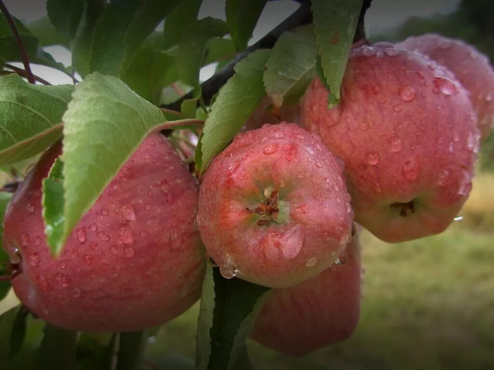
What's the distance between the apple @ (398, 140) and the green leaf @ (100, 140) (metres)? I'd say 0.112 metres.
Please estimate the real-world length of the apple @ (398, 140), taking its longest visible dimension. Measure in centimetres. Roughly 7.5 centimetres at its longest.
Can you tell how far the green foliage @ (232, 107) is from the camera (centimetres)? Roughly 27.6 centimetres from the viewpoint.
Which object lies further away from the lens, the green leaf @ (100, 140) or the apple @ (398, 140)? The apple lies farther out.
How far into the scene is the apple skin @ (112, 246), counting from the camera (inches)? Maybe 10.7 inches.
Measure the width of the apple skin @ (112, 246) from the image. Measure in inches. The apple skin @ (112, 246): about 3.0 inches.
